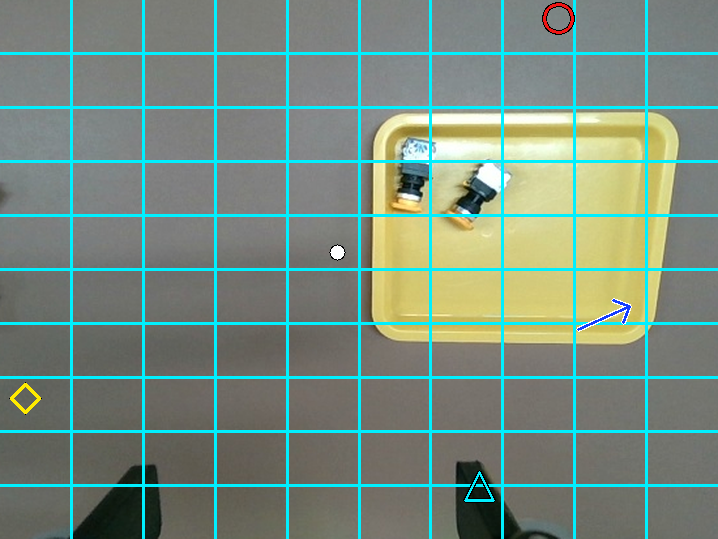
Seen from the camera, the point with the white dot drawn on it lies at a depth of 24.6 inches.
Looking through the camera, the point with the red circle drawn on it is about 22.4 inches away.
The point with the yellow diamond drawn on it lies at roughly 26.3 inches from the camera.
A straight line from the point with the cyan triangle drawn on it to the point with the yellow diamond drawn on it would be 29.1 inches long.
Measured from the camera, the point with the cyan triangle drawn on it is 5.1 inches away.
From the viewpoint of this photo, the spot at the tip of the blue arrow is 24.4 inches away.
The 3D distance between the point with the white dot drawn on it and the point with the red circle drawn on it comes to 14.1 inches.
